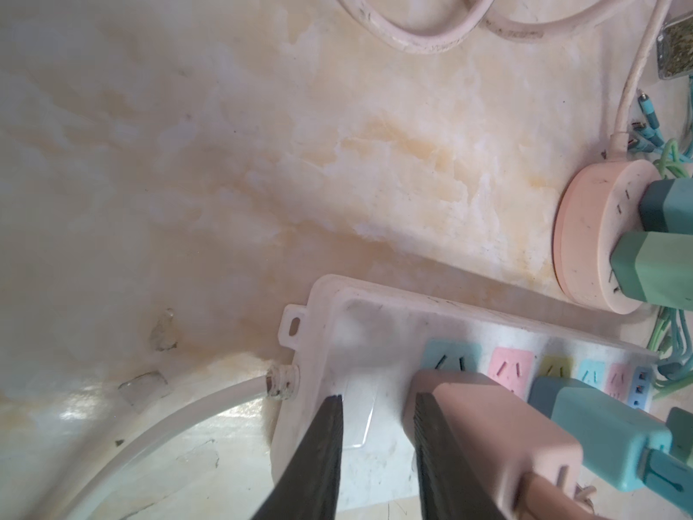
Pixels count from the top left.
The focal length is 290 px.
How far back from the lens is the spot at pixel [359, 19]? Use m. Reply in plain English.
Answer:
The depth is 0.114 metres.
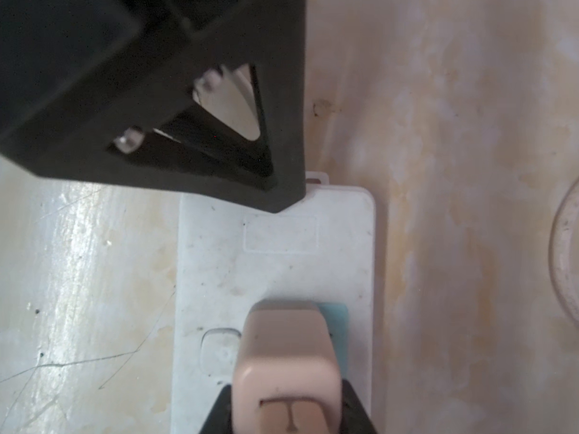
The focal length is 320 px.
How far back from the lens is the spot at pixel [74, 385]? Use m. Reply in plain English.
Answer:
The depth is 0.140 metres.
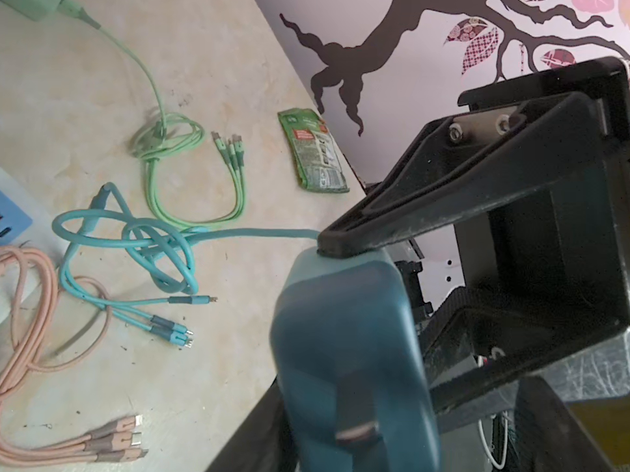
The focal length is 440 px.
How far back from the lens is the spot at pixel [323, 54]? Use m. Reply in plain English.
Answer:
The depth is 0.783 metres.
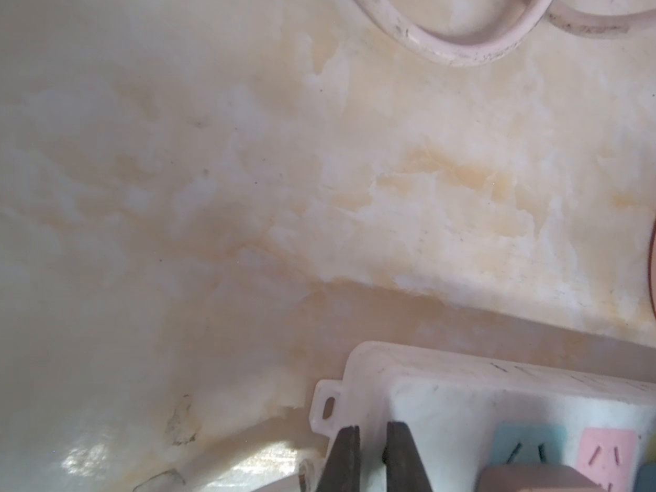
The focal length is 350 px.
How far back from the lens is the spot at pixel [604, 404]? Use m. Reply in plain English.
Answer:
The depth is 0.120 metres.
